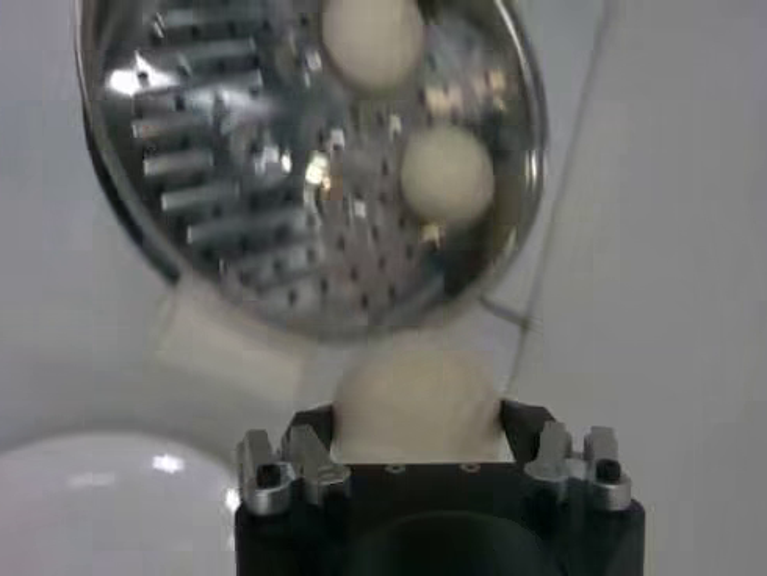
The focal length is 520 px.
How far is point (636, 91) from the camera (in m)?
0.63
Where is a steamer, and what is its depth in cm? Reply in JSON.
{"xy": [229, 172], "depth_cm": 35.0}
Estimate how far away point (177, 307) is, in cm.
27.8
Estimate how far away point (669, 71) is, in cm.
59.9
